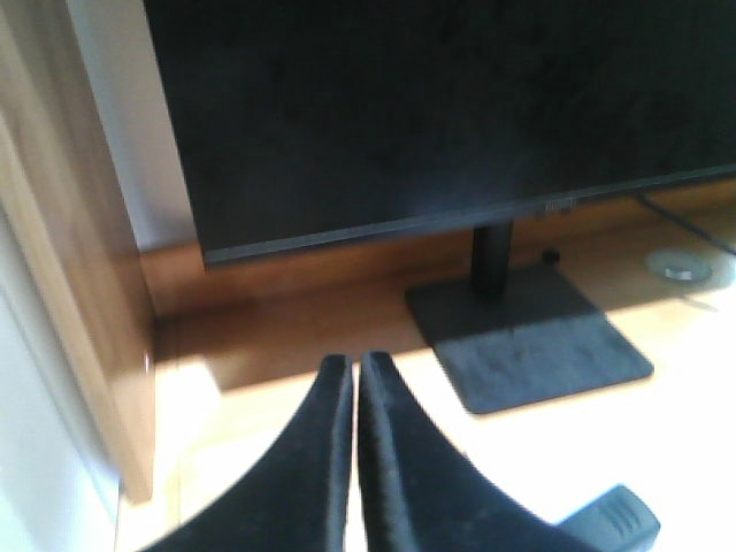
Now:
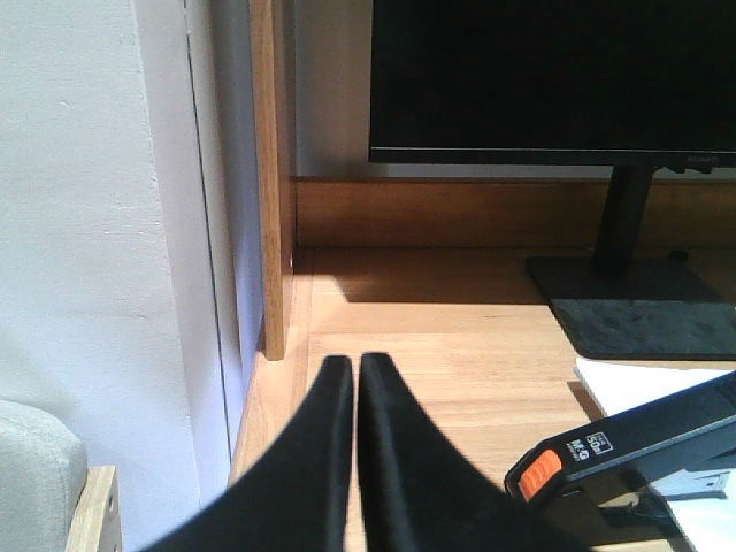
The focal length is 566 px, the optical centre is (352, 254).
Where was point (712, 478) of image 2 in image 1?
out of view
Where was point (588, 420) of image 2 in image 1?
hidden
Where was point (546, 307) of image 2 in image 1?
[431, 353]
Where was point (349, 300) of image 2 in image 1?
[221, 389]
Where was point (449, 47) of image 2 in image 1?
[271, 134]
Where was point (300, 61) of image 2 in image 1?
[113, 118]
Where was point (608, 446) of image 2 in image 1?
out of view
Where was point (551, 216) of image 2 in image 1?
[424, 238]
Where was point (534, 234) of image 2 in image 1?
[410, 258]
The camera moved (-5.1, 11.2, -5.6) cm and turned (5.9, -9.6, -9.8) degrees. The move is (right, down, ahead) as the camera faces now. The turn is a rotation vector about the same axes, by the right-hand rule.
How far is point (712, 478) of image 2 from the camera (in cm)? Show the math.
Match in image 1: out of view, so can't triangulate
Estimated depth: about 32.5 cm
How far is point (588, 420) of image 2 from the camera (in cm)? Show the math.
Match in image 1: hidden, so can't triangulate
Estimated depth: about 41.3 cm
